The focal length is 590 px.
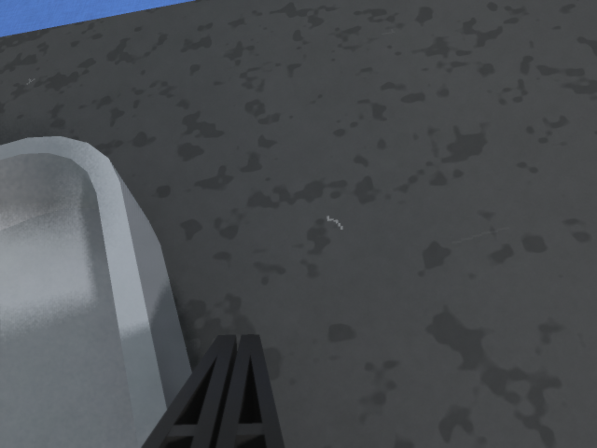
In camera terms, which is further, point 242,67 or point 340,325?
point 242,67

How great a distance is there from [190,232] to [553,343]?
10.2 centimetres

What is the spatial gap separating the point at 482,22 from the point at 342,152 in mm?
75

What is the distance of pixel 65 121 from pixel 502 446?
18.2 cm

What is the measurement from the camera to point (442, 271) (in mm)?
150

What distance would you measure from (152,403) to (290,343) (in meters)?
0.043

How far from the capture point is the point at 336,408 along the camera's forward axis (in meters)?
0.134

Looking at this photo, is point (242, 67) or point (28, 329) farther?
point (242, 67)

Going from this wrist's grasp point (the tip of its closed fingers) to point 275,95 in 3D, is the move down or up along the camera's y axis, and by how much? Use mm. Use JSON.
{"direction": "up", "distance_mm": 73}

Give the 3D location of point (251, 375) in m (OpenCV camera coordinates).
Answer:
(-0.008, 0.026, 0.099)

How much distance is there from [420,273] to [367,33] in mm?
106

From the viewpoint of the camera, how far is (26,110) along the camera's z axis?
228 millimetres

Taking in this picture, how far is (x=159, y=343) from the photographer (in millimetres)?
126

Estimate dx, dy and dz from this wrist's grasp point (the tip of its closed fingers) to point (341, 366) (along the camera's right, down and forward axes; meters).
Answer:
(0.021, 0.005, 0.031)

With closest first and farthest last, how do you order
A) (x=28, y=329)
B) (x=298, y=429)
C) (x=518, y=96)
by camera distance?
1. (x=298, y=429)
2. (x=28, y=329)
3. (x=518, y=96)

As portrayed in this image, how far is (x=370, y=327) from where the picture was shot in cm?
14.4

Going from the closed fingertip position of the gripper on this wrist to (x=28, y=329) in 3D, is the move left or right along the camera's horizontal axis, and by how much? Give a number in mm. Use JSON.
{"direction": "left", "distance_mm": 63}

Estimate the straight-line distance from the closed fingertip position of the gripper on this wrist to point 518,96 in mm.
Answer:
127

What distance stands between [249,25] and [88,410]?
0.517 ft

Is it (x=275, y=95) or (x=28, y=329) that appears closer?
(x=28, y=329)

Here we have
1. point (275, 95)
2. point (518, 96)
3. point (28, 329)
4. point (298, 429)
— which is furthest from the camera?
point (275, 95)

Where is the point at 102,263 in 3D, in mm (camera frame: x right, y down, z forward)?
(-57, 11, 169)

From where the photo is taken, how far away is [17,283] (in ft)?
0.562

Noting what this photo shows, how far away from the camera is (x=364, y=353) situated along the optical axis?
141mm

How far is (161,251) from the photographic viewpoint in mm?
171

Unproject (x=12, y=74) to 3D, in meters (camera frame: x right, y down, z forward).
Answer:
(-0.120, -0.063, 0.246)

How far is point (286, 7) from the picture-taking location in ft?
0.776
